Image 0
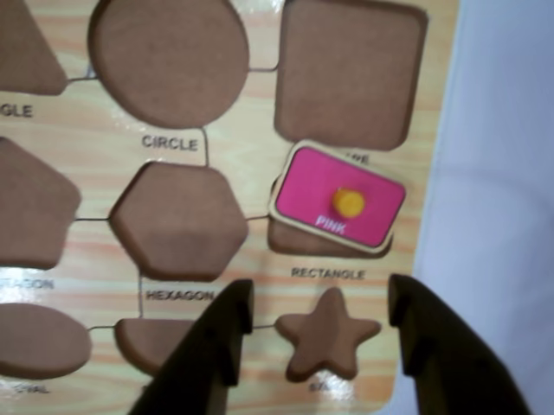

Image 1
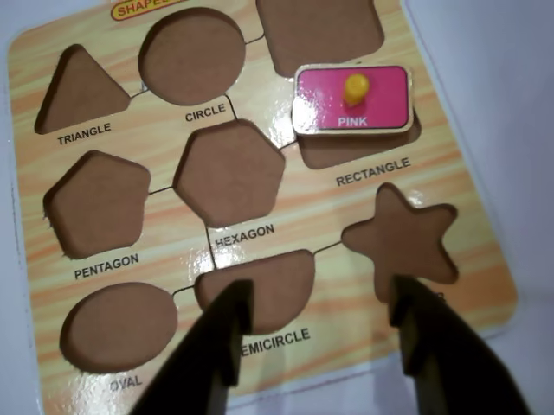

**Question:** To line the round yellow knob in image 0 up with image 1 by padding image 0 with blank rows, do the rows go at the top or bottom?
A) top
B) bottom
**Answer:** B

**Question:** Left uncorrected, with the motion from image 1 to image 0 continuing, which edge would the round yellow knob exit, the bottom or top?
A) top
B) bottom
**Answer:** B

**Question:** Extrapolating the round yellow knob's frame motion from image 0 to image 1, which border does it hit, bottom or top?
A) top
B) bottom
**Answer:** A

